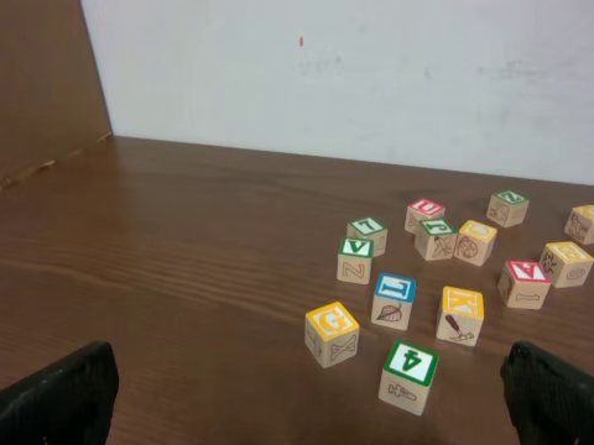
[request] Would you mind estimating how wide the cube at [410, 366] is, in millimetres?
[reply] 30
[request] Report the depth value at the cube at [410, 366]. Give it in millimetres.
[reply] 259
